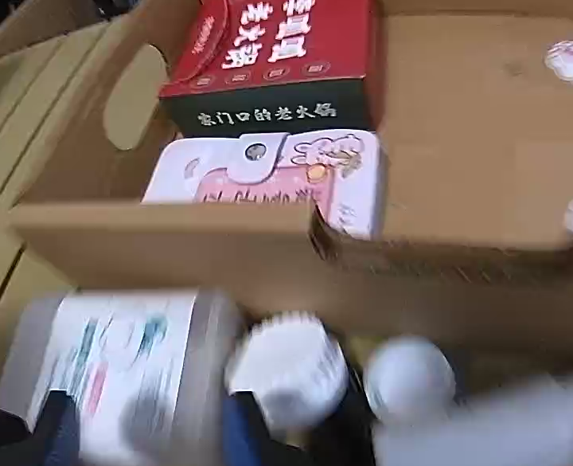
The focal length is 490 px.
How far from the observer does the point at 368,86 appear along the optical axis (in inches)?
8.17

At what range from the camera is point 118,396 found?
5.44 inches

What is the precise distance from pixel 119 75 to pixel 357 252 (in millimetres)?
165

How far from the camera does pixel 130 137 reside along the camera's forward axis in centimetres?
24.0

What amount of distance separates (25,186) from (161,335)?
87 millimetres

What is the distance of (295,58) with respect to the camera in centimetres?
22.2

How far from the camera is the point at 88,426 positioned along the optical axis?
135mm

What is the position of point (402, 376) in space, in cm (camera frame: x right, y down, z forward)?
(3.9, 4.4, 15.0)

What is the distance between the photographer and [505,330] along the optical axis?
140 millimetres

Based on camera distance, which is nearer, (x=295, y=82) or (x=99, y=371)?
(x=99, y=371)

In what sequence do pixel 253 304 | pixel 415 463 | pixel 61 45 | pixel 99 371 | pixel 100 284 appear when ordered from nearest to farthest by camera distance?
pixel 415 463 → pixel 99 371 → pixel 253 304 → pixel 100 284 → pixel 61 45

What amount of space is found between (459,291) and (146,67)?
0.206m

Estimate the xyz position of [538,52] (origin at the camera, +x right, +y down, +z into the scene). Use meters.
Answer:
(0.144, -0.098, 0.231)

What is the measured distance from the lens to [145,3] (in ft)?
0.806

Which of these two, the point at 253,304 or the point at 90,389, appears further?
the point at 253,304

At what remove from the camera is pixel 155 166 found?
0.251 meters

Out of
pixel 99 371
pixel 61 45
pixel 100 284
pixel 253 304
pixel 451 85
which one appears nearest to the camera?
pixel 99 371

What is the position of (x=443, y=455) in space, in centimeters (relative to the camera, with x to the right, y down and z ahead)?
(4.7, 5.8, 12.1)

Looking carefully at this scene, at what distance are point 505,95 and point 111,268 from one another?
0.658 feet

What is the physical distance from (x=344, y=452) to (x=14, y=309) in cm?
18.8

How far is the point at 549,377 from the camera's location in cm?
12.8

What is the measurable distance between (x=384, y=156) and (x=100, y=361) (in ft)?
0.465

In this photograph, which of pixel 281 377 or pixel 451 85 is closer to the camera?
pixel 281 377
